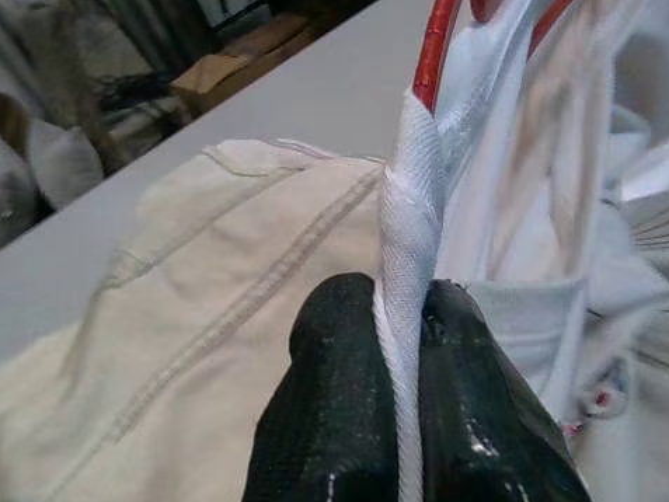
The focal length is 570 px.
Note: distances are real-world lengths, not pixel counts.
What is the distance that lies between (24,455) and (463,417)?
27.4cm

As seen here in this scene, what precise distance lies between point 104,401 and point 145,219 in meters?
0.149

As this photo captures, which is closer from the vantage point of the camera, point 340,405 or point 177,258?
point 340,405

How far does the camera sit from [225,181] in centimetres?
42.6

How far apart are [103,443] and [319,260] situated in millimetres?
139

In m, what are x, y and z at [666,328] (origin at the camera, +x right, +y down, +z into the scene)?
(0.157, 0.037, 0.263)

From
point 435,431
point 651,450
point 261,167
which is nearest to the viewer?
point 435,431

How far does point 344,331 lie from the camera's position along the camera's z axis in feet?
0.234

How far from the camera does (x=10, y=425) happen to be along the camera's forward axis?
302mm

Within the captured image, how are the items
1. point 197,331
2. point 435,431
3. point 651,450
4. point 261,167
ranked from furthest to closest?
point 261,167, point 197,331, point 651,450, point 435,431

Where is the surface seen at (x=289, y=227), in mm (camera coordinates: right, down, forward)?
(-26, -13, 326)

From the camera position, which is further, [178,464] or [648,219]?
[648,219]

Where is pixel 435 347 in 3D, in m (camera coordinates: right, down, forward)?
(0.013, 0.012, 0.071)

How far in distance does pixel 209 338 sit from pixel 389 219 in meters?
0.231

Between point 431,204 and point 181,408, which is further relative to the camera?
point 181,408

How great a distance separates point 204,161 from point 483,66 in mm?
382

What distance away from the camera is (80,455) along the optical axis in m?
0.253

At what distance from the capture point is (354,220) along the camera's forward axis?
1.060 ft

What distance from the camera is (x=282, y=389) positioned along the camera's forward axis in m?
0.071

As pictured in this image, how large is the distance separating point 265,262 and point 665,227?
21.2cm

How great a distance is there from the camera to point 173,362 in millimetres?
281

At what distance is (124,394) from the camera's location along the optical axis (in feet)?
0.900

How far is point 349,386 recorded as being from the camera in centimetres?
6.4
